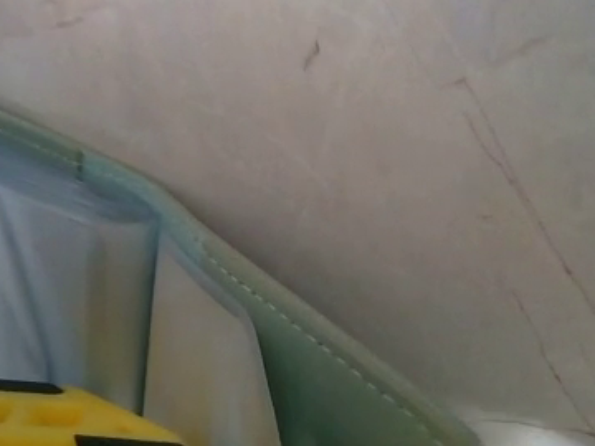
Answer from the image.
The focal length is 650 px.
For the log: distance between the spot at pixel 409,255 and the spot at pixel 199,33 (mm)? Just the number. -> 52
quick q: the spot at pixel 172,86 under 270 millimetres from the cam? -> Yep
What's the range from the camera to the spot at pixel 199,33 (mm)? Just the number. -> 112
